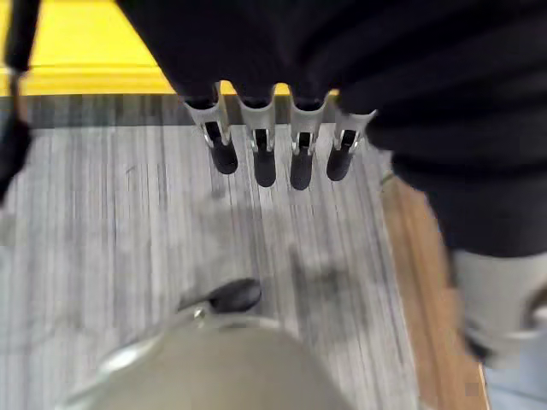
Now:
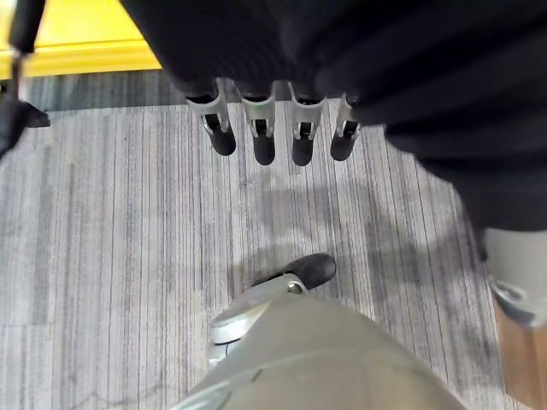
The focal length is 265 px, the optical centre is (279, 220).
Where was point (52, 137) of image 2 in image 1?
out of view
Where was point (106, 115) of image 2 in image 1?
hidden
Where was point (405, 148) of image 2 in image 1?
on the gripper
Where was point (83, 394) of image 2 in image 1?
out of view
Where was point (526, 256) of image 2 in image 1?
moved
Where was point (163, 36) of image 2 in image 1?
on the gripper
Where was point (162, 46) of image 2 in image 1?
on the gripper
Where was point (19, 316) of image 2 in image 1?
out of view
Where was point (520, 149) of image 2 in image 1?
on the gripper
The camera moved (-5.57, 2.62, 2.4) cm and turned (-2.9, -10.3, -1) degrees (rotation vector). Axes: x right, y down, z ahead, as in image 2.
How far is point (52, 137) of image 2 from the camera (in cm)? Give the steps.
In image 1: out of view, so can't triangulate
Depth: about 62.6 cm
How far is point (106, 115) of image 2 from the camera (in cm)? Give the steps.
In image 1: hidden, so can't triangulate
Depth: about 63.3 cm
